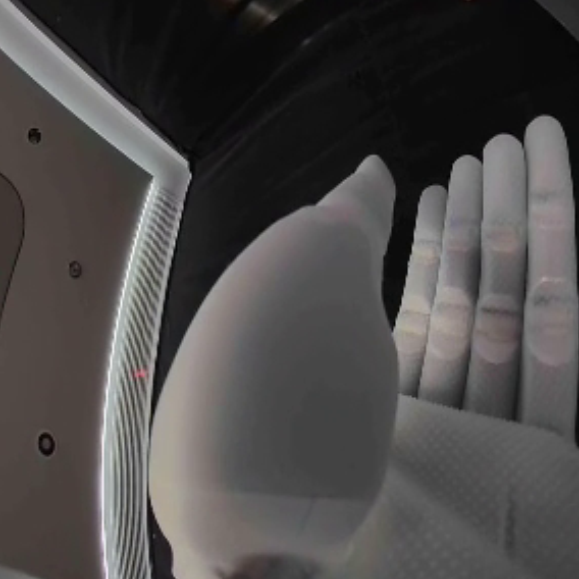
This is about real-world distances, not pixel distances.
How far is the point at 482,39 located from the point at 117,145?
1.75 meters

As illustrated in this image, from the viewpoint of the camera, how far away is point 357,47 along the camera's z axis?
94.2cm

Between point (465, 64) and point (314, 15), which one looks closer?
point (465, 64)

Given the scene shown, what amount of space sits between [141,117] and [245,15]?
81.8cm

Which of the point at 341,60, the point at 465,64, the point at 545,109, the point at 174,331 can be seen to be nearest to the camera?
the point at 545,109

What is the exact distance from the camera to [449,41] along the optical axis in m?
0.66

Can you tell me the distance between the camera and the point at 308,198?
911 millimetres

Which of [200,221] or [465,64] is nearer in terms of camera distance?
[465,64]

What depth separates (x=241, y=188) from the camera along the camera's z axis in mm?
1230

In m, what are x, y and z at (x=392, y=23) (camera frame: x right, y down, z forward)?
(0.371, -0.866, 0.849)

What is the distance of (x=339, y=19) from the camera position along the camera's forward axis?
3.431 feet

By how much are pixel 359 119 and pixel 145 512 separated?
1.65 meters

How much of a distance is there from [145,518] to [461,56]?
198.9cm

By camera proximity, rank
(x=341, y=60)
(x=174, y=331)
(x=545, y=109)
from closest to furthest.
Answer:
(x=545, y=109) → (x=341, y=60) → (x=174, y=331)

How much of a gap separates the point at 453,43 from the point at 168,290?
5.171 ft

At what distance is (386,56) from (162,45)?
110.3 cm

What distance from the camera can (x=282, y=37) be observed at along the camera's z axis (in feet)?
3.75

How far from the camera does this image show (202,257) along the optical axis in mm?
1302

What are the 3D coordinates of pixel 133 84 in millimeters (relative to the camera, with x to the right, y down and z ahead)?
(-932, -873, 1299)

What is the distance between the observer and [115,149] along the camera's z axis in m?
1.34

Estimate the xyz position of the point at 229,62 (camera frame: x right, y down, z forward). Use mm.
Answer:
(-358, -919, 1244)

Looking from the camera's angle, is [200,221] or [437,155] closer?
[437,155]

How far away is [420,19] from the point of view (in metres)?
0.75
